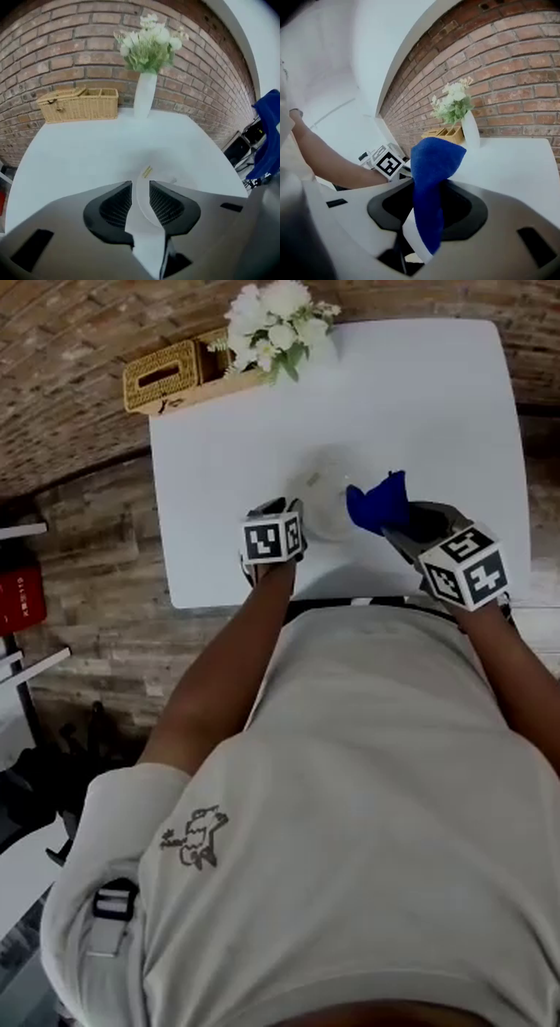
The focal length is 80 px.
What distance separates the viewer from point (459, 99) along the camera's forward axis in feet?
0.840

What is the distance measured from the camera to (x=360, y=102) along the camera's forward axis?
182.7 cm

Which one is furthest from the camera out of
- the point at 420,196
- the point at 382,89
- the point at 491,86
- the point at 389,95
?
the point at 389,95

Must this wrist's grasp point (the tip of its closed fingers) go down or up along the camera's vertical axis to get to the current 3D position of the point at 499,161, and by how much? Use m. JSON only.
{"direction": "down", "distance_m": 0.038}

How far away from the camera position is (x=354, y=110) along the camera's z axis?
1776mm

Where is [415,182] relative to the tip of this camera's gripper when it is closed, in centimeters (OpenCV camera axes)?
(-1.2, 0.1, -0.8)

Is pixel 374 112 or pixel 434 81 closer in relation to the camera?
pixel 434 81

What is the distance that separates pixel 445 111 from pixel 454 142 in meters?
0.220

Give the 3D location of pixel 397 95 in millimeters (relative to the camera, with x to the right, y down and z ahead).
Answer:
(-266, -510, 897)

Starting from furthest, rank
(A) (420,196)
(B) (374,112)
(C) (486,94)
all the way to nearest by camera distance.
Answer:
(B) (374,112) → (C) (486,94) → (A) (420,196)

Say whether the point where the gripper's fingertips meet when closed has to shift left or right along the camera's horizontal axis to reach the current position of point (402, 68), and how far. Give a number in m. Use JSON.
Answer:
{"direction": "left", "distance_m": 0.170}

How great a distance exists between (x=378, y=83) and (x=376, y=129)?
147.9 centimetres

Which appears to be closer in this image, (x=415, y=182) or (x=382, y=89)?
(x=415, y=182)

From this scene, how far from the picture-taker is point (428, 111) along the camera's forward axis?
2.195 ft

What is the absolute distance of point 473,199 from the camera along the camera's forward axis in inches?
2.01

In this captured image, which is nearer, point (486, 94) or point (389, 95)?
point (486, 94)

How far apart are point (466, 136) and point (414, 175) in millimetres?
371

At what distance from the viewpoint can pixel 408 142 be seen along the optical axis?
60.83 inches

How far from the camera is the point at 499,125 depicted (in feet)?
1.025

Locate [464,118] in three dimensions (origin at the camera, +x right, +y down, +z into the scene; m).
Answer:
(0.193, -0.094, 0.329)

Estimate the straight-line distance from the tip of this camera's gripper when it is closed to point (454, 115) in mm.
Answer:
297

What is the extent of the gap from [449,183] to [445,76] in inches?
20.86

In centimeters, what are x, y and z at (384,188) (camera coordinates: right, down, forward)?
(-3.7, 4.8, 7.4)

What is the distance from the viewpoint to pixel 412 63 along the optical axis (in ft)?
1.597

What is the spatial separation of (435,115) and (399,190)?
34.4 cm

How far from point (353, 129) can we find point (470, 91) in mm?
2389

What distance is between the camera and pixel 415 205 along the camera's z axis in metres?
0.094
